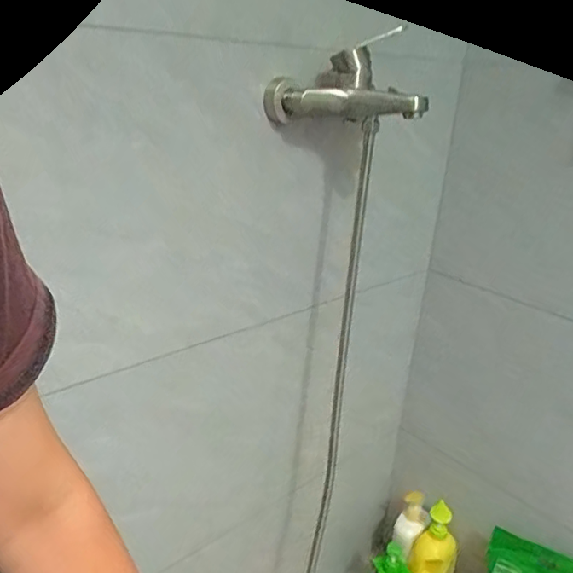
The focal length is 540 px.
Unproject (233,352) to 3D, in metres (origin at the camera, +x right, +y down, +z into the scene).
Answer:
(-0.079, 0.098, 0.803)

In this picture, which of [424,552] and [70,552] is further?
[424,552]

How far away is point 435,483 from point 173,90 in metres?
1.022

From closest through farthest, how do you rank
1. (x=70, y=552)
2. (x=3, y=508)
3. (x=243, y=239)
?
(x=3, y=508) → (x=70, y=552) → (x=243, y=239)

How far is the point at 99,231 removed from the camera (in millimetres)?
620

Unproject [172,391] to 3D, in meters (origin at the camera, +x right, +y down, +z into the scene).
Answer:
(-0.159, 0.147, 0.755)

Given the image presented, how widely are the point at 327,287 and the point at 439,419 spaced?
1.672 ft

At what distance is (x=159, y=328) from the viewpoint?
2.314 ft

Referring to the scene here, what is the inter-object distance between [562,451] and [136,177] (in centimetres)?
94.3

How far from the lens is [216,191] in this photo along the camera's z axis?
2.308 ft

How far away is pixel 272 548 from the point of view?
41.40 inches

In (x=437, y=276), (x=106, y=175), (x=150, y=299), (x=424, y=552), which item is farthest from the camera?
(x=424, y=552)

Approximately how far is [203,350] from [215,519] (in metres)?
0.321

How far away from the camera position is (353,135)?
73.4cm

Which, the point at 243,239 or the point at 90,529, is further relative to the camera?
the point at 243,239

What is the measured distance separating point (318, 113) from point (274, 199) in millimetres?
131

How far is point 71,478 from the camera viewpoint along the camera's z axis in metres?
0.326

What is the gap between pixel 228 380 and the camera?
2.680 ft

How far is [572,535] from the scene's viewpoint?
105.7cm

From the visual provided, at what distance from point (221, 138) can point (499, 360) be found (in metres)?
0.730

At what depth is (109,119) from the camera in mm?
590

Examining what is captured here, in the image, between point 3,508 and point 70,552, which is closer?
point 3,508

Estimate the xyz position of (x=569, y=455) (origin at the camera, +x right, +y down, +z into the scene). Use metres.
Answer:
(0.547, 0.328, 1.048)
